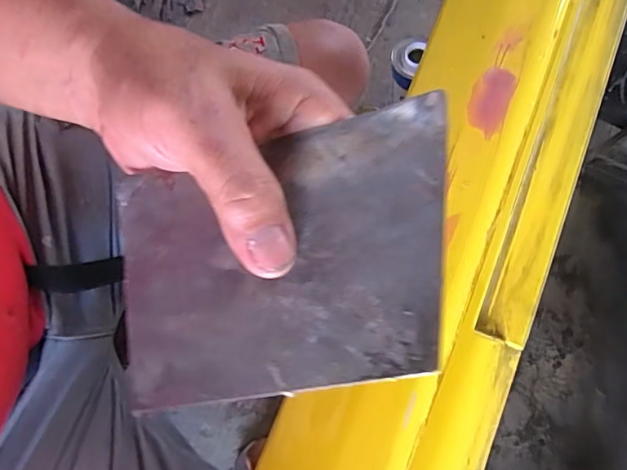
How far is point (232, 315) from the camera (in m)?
0.18
